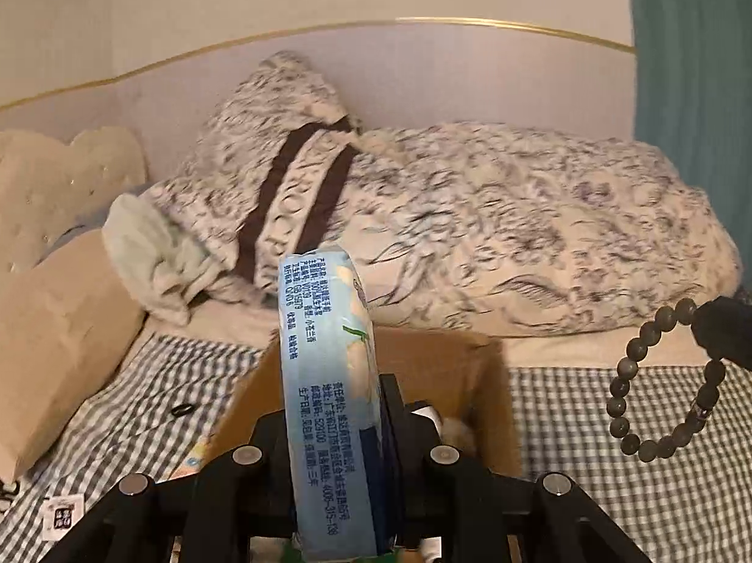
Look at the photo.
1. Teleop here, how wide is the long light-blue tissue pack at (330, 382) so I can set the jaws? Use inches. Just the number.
0.8
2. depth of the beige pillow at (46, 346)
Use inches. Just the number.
17.6
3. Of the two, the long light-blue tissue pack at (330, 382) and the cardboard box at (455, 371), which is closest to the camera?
long light-blue tissue pack
